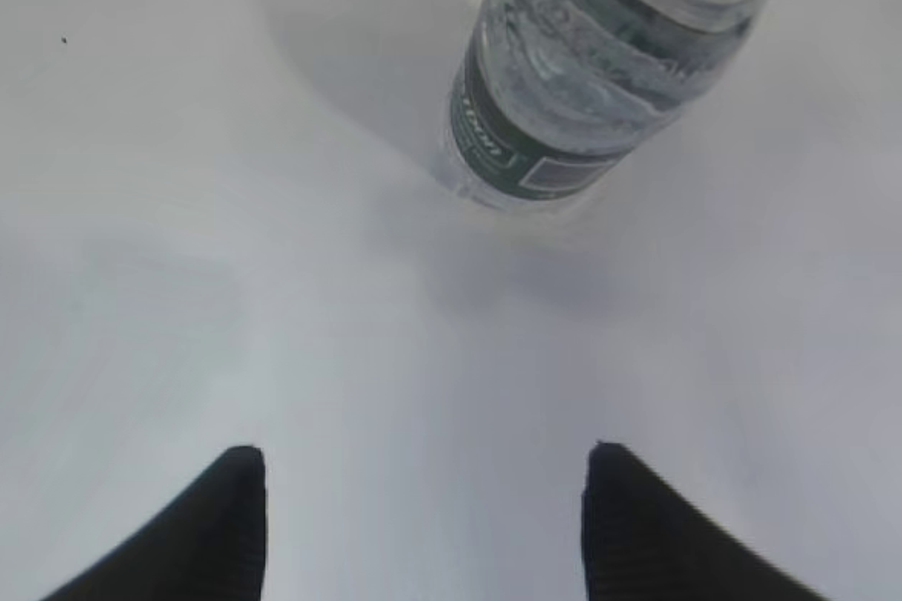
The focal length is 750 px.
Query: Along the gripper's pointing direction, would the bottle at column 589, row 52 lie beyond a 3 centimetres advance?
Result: Yes.
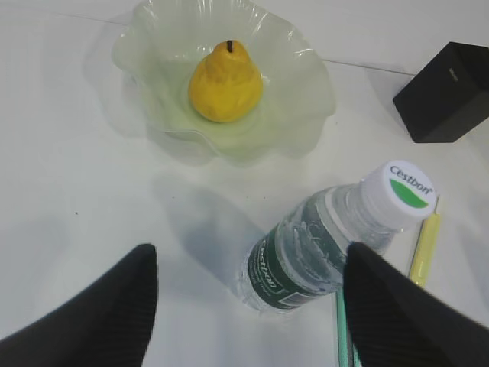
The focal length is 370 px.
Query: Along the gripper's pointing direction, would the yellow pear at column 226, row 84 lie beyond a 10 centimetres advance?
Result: Yes.
